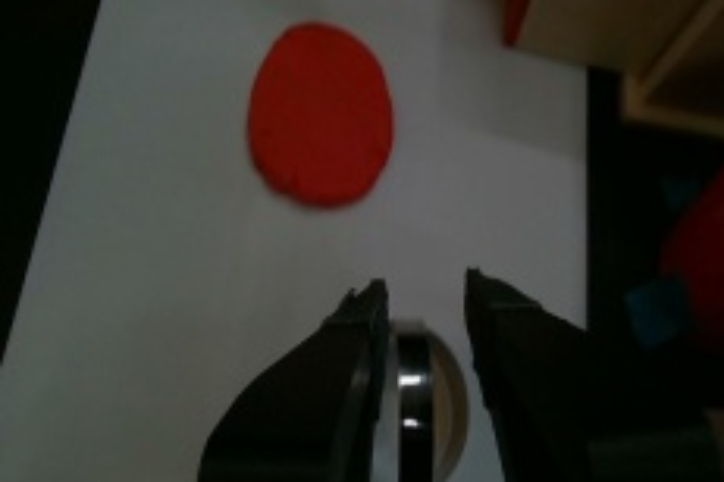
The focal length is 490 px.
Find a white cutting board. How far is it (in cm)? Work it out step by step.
Position in the image: (158, 314)
Endpoints: (57, 162), (584, 240)
Span in the image = √((584 - 57)² + (240 - 162)²) = 533 px
Physical span ≈ 25.6 cm
Distance = focal length × physical span / span in the image = 490 × 25.6 / 533 = 23.5 cm
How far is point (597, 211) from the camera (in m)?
0.248
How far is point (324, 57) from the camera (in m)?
0.246
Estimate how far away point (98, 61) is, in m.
0.243
